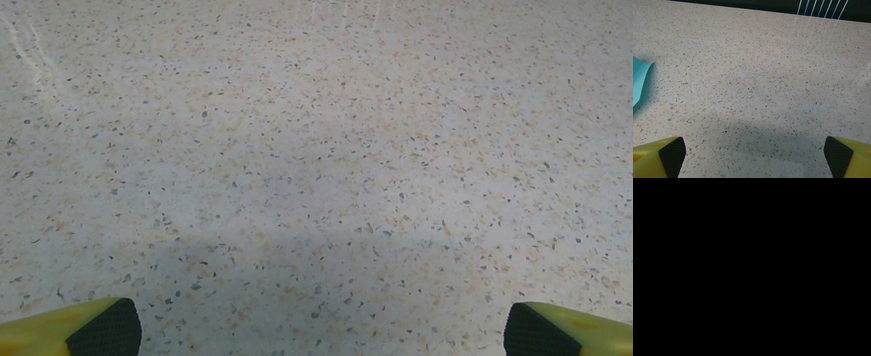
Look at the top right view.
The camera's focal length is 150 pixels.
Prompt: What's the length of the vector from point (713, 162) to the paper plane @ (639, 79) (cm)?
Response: Roughly 17 centimetres.

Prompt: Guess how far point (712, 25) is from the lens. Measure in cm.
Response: Looks like 33 centimetres.

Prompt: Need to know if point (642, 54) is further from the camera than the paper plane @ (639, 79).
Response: Yes.

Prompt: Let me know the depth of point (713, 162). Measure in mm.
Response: That's 154 millimetres.

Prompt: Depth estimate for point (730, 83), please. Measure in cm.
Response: It's roughly 23 centimetres from the lens.

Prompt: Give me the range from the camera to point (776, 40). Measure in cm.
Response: I'd estimate 30 centimetres.

